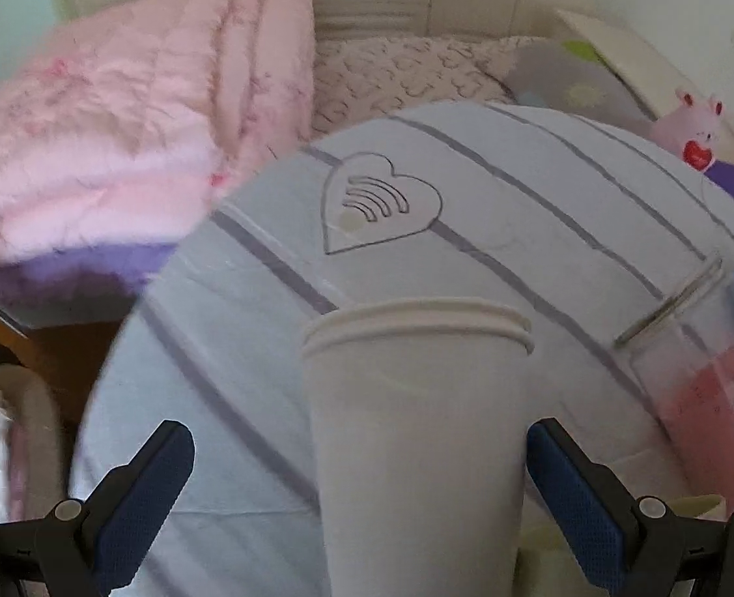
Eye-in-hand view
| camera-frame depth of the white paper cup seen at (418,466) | 0.088 m |
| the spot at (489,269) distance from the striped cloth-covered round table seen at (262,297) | 0.104 m |
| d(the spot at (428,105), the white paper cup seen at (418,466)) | 0.236 m |
